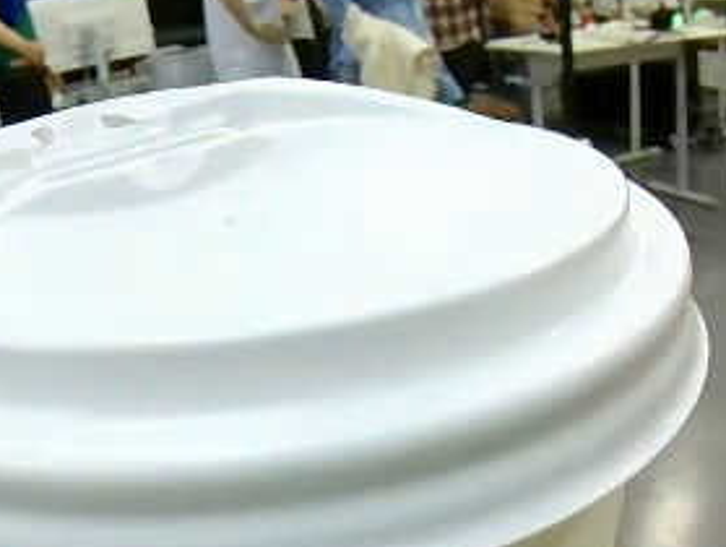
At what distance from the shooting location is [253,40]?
10.510ft

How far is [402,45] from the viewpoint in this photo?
109.14 inches

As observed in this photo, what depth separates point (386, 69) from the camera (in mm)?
2798

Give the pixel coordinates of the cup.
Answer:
(253,496)

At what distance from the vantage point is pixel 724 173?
5.079 meters

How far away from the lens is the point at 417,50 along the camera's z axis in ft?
9.149

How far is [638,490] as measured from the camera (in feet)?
7.693
